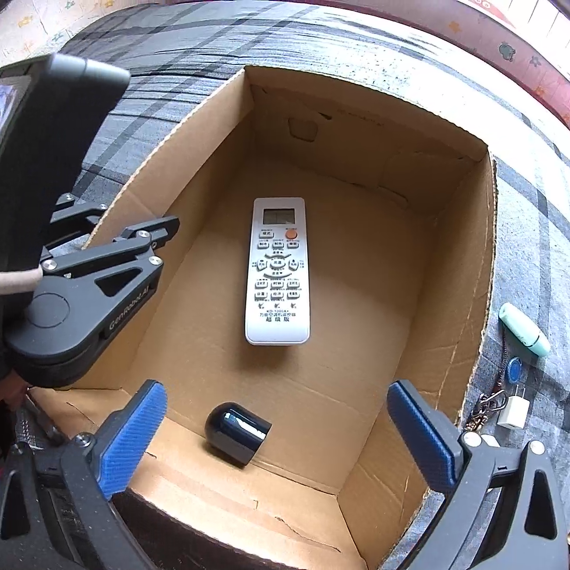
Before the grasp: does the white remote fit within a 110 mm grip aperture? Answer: Yes
